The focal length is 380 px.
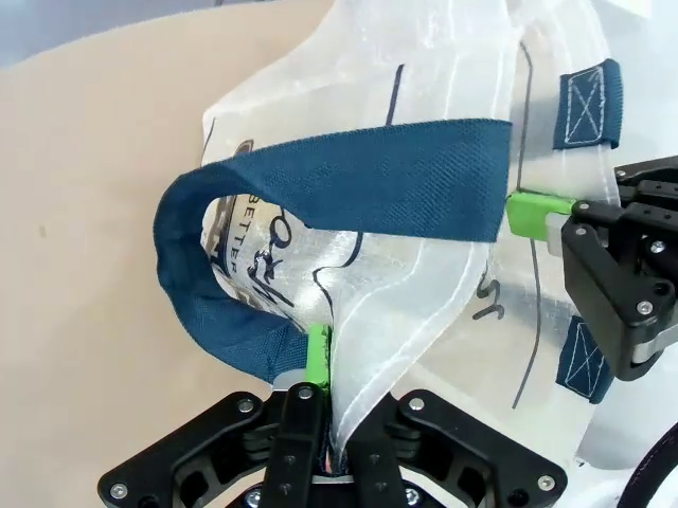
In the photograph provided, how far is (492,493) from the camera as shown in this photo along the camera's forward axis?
0.071 metres

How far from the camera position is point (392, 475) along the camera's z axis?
0.076m

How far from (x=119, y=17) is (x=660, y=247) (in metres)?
0.466

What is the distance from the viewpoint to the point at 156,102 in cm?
32.2

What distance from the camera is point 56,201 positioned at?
0.298 metres

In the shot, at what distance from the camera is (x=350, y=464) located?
8.3 centimetres

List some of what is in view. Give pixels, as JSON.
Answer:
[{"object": "navy handle", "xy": [350, 185]}]

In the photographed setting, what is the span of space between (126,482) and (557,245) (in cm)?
16.7

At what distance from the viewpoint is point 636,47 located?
49.8 centimetres

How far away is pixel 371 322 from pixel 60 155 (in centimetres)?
35.4

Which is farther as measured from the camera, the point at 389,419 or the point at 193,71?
the point at 193,71

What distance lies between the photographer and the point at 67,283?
30.7 centimetres

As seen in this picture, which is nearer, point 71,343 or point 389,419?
point 389,419

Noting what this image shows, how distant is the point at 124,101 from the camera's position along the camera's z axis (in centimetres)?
31.1

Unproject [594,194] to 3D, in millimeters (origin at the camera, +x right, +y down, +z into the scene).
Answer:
(103, -26, 129)

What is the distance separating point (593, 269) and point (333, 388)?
0.089 m

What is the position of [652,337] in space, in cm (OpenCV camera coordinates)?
(8.5, 2.1, 7.7)

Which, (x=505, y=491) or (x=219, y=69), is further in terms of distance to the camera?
(x=219, y=69)
